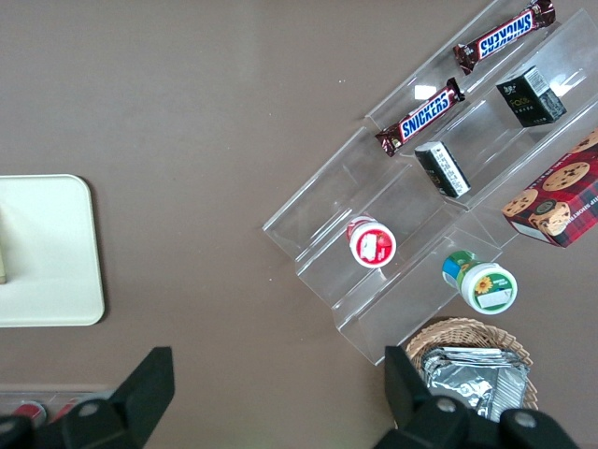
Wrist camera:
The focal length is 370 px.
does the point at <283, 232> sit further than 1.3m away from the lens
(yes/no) no
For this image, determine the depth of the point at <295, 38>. around 0.565m
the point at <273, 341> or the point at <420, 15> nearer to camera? the point at <420, 15>
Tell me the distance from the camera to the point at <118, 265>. around 0.628m
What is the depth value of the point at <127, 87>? around 0.580m
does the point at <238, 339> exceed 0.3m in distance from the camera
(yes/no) yes
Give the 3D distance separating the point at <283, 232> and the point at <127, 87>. around 0.332m
